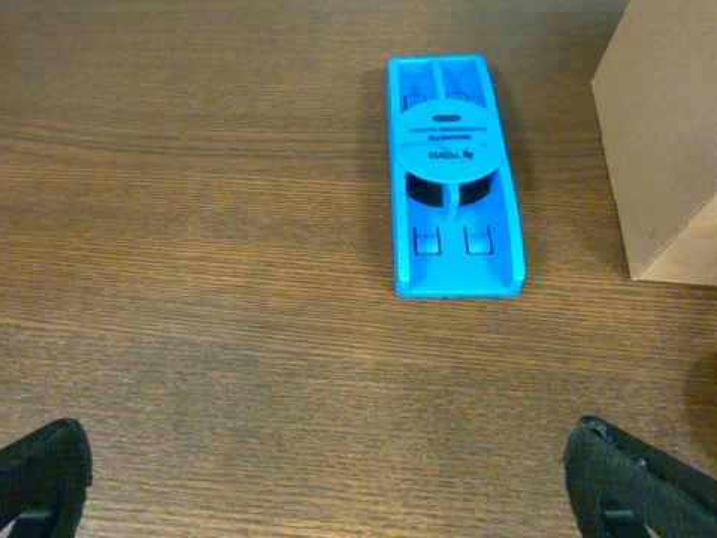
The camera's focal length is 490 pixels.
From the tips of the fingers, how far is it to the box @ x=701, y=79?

approx 18.4cm

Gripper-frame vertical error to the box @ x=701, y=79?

5.8cm up

